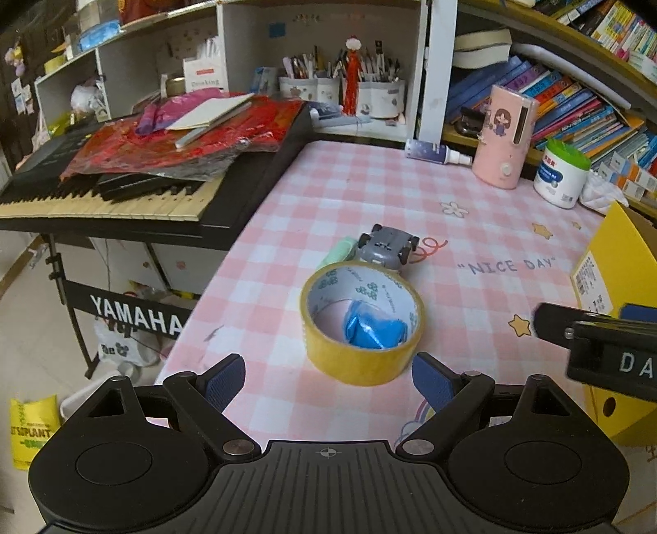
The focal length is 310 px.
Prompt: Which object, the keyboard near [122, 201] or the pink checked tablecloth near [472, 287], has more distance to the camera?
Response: the keyboard

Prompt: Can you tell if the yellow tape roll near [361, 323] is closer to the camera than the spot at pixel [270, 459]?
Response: no

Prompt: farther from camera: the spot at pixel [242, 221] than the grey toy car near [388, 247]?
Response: yes

